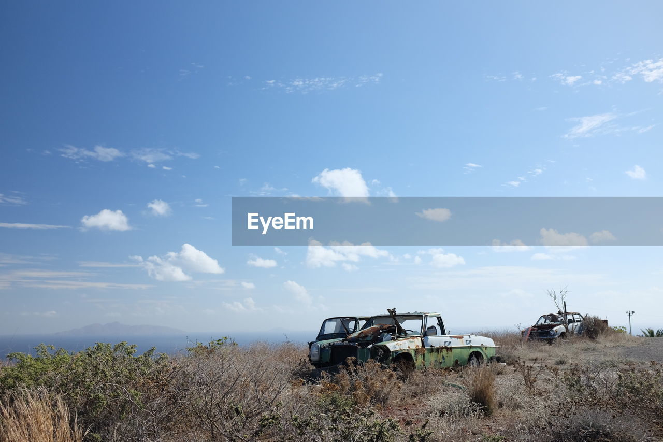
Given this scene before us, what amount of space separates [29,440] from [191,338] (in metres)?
9.23

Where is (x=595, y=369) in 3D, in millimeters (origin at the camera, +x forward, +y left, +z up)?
(8031, -4394, -2475)

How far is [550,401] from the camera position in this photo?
6.67 metres

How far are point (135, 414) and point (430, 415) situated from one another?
405 centimetres

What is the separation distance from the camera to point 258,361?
31.5 feet

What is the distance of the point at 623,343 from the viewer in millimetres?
19281

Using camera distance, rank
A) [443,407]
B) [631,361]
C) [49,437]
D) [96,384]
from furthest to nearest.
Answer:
[631,361] > [443,407] > [96,384] > [49,437]

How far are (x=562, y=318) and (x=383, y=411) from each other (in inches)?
588

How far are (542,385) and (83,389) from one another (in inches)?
290

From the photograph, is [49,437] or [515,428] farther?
[515,428]

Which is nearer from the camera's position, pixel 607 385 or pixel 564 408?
pixel 564 408

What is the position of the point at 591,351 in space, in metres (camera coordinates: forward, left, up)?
(16.45, -8.88, -4.44)

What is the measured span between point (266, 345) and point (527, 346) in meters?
9.36

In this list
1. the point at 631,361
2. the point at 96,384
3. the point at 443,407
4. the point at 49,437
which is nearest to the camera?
the point at 49,437

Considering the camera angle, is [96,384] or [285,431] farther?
[96,384]

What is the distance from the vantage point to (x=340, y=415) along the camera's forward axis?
17.9 ft

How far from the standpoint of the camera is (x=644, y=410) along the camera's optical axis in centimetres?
593

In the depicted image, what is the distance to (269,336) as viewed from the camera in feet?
72.1

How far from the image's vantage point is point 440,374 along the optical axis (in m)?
9.87

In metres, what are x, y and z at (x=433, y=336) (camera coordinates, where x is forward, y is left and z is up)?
(10.98, -2.32, -2.63)

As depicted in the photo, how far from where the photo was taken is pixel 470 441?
229 inches

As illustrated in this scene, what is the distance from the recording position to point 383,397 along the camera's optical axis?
8.28 m

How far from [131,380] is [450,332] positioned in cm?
767
